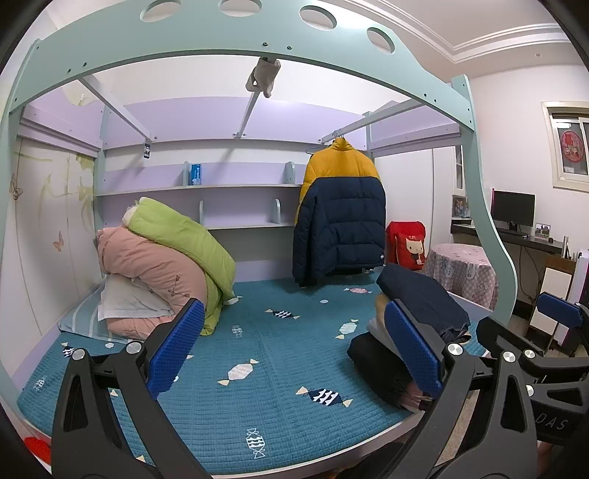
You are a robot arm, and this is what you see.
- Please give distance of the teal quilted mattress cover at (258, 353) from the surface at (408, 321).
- About 789 millimetres.
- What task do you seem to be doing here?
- I seem to be tidying up a bed, perhaps by sorting or folding the clothes and bedding on it.
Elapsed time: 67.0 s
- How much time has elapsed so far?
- So far, 67.0 seconds have elapsed.
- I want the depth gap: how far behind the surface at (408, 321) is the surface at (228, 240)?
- Just about 1310 millimetres.
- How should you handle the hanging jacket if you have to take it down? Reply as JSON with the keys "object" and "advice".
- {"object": "hanging jacket", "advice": "Grip it firmly near the top, lift it clear of whatever holds it up, and avoid tugging on the fabric."}
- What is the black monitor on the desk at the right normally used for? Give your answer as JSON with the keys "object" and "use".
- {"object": "monitor", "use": "displaying images, text and video from a computer"}
